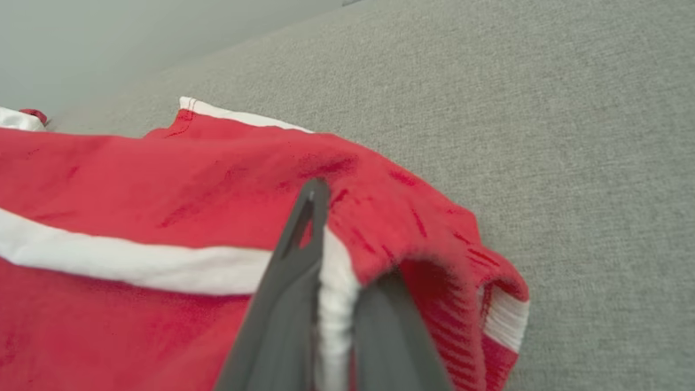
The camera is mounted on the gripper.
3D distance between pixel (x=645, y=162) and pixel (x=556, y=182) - 35 millimetres.
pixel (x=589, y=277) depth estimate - 173 millimetres.
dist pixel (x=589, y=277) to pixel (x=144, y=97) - 417 millimetres.
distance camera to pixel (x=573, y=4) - 258 millimetres.
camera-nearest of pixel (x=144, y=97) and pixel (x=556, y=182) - Pixel (x=556, y=182).
